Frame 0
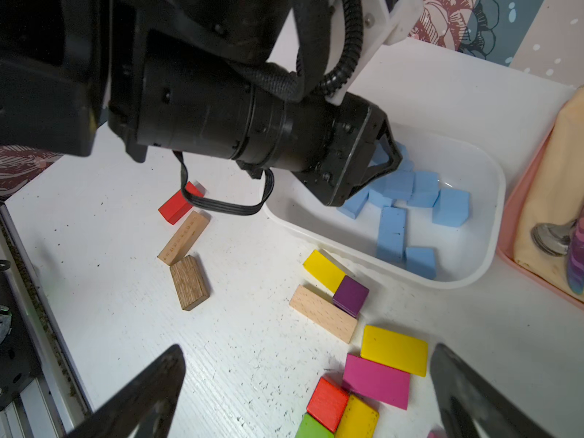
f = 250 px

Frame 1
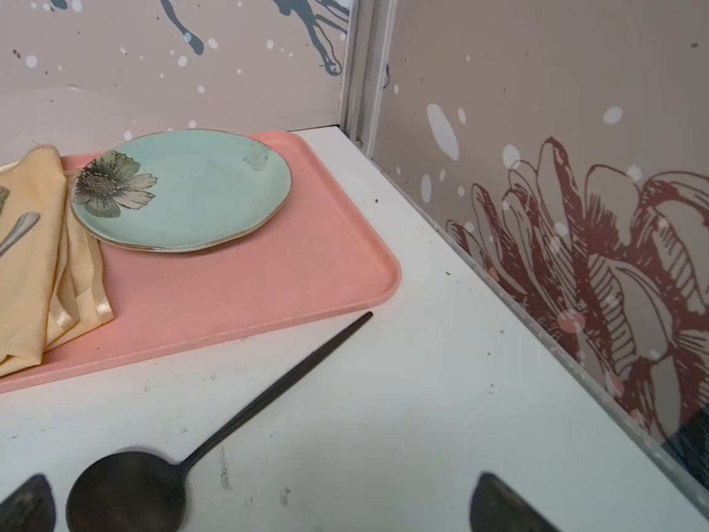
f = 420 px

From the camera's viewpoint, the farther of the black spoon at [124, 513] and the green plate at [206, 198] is the green plate.
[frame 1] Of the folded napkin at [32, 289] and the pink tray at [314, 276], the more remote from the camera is the pink tray.
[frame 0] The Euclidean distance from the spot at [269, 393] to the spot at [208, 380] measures 7 cm.
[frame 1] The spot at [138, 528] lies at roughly 17 cm from the camera.
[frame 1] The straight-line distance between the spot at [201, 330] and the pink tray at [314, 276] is 9 cm.
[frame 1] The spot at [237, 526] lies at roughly 19 cm from the camera.
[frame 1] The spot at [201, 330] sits 27 cm from the camera.
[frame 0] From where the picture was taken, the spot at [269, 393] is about 26 cm away.
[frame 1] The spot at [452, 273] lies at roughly 35 cm from the camera.
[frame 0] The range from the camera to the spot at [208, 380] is 28 cm.
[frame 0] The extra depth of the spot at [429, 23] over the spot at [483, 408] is 37 cm.
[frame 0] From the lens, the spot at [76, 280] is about 38 cm away.
